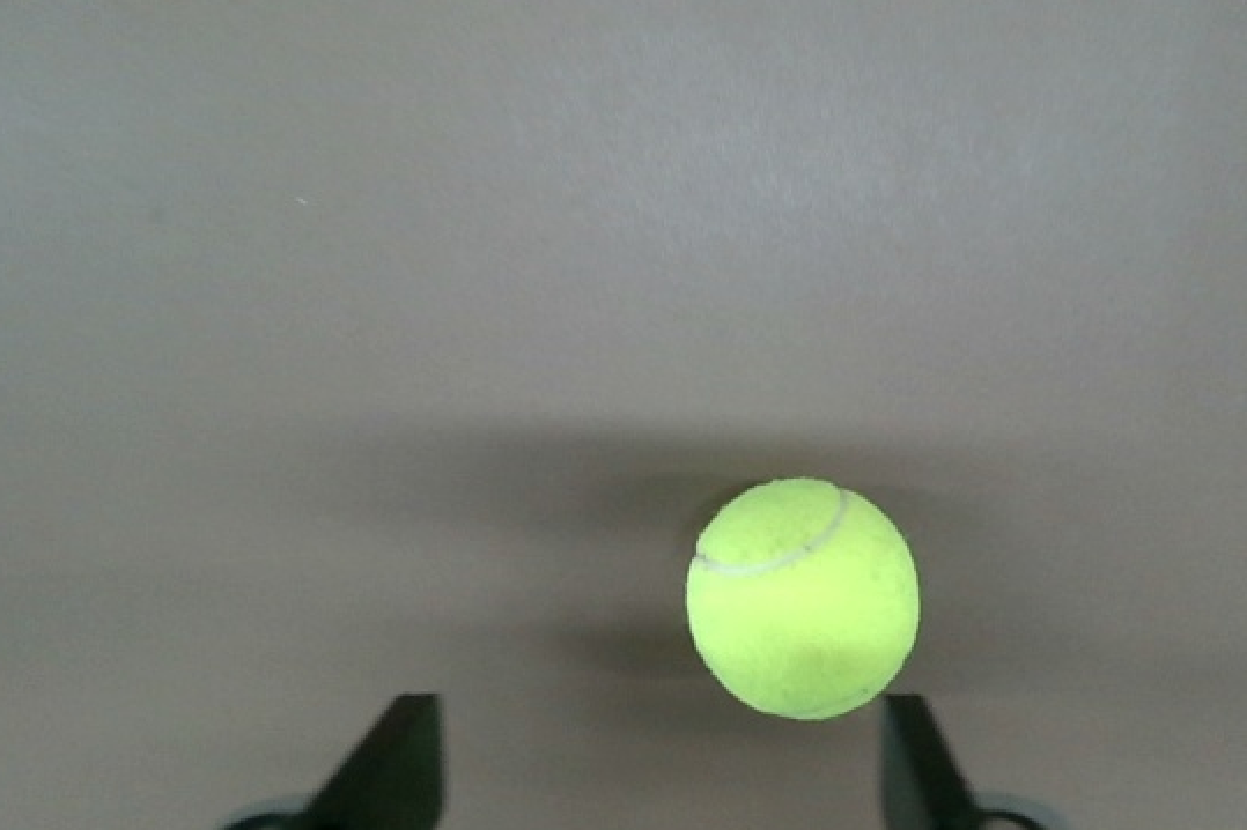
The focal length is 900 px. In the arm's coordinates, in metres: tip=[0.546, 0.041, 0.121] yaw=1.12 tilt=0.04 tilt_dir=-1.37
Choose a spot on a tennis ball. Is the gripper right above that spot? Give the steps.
Tennis ball: at (799, 588)
Going straight down, the gripper lands at: (688, 587)
Gap right in the picture ≈ 0.029 m
Gap up in the picture ≈ 0.004 m
Picture right, in the arm's axes = (cos(yaw), sin(yaw)) = (cos(1.12), sin(1.12)) = (0.436, 0.900)
Picture up, in the arm's axes = (-sin(yaw), cos(yaw)) = (-0.900, 0.436)
Move = gap right × picture right + gap up × picture up = 0.029 × (0.436, 0.900) + 0.004 × (-0.900, 0.436) = (0.009, 0.028) m
New position = tip + move = (0.546, 0.041) + (0.009, 0.028) = (0.555, 0.069) m
Distance to move = √(0.009² + 0.028²) = 0.029 m
Lined up (within 0.02 m)? 0.029 ≥ 0.02, so no
